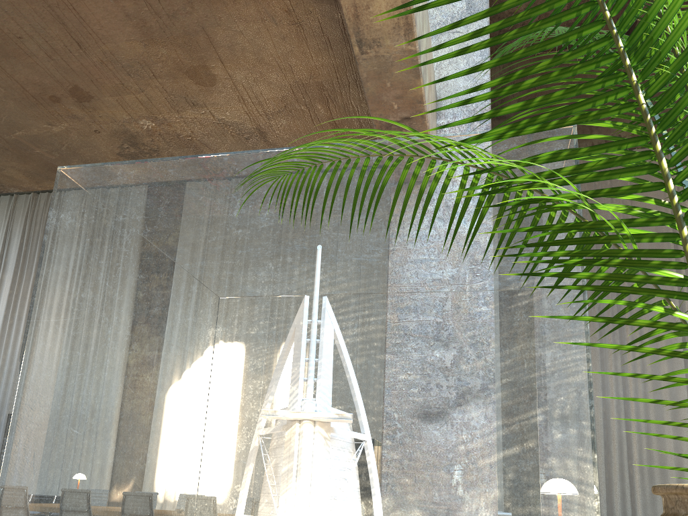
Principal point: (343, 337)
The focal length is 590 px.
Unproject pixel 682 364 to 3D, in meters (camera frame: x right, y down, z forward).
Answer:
(6.56, 0.52, 11.43)

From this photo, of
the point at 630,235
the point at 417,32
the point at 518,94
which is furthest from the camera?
the point at 518,94

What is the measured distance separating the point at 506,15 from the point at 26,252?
13204 mm

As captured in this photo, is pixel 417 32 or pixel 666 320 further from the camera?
pixel 666 320

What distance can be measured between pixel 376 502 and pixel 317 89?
3353cm

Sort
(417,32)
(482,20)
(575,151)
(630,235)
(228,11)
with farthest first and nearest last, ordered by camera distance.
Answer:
(482,20), (228,11), (417,32), (575,151), (630,235)

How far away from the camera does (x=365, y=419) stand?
3684 centimetres

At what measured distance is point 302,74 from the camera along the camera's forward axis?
4022 mm

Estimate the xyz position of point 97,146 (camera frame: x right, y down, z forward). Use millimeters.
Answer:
(-2085, -1624, 5001)

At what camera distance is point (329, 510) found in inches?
1400

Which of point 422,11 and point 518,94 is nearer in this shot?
point 422,11

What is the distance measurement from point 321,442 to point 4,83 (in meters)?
33.6

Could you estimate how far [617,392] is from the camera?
37.9 ft

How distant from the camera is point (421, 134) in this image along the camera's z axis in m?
0.41

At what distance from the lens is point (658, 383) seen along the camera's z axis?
11396 mm

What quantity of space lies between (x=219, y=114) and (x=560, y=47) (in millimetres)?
12276

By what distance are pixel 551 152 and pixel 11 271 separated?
693 inches

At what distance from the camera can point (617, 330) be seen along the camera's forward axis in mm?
11871

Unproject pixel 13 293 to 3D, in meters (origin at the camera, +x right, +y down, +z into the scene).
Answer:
(-8.63, -1.16, 15.43)

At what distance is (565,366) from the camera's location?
4972cm

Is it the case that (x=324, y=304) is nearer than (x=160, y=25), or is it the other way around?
(x=160, y=25)

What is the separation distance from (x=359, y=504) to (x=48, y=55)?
33.6 meters

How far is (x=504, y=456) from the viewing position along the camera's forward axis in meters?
60.0
